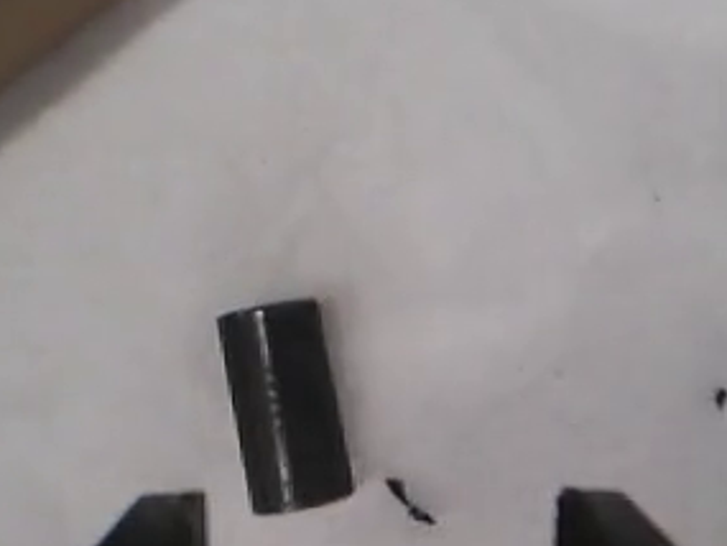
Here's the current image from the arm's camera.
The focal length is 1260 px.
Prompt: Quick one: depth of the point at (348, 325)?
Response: Looking through the camera, the point at (348, 325) is about 0.229 meters away.

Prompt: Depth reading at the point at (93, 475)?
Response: From the lens, the point at (93, 475) is about 0.227 meters away.

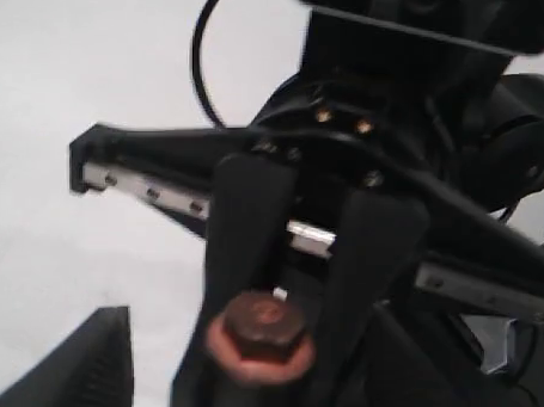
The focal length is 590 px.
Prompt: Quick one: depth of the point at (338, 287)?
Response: Looking through the camera, the point at (338, 287) is about 0.148 meters away.

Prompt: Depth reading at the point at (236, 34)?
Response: From the lens, the point at (236, 34) is about 0.669 meters away.

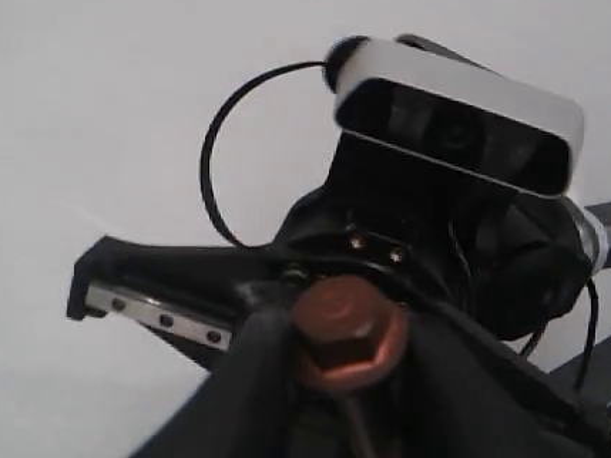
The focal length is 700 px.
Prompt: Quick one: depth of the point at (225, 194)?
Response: Looking through the camera, the point at (225, 194) is about 0.709 meters away.

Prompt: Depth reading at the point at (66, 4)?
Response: From the lens, the point at (66, 4) is about 0.607 meters away.

